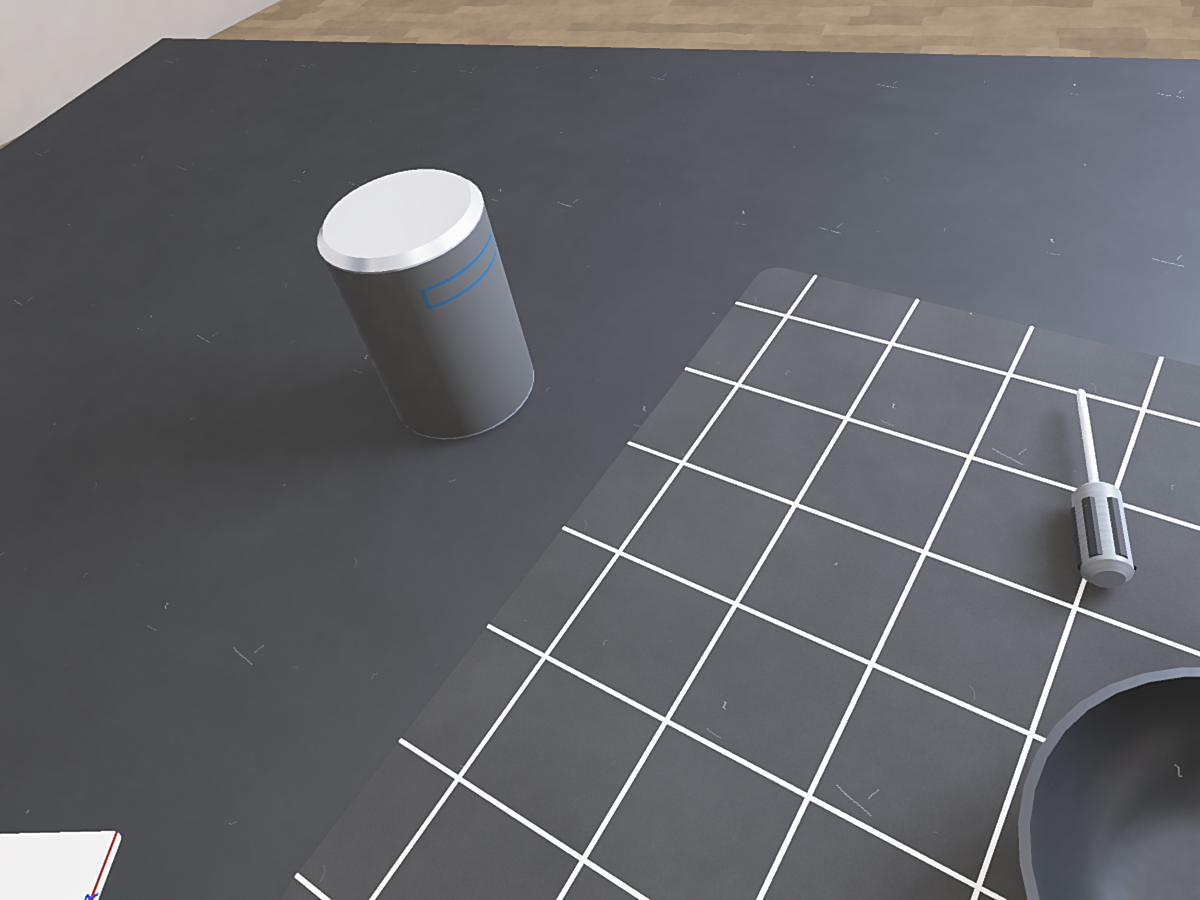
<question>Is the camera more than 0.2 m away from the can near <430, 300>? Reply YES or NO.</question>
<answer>YES</answer>
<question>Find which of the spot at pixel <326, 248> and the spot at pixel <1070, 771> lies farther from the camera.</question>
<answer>The spot at pixel <326, 248></answer>
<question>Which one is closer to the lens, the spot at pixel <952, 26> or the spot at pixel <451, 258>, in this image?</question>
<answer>The spot at pixel <451, 258></answer>
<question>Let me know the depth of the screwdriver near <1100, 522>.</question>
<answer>0.324 m</answer>
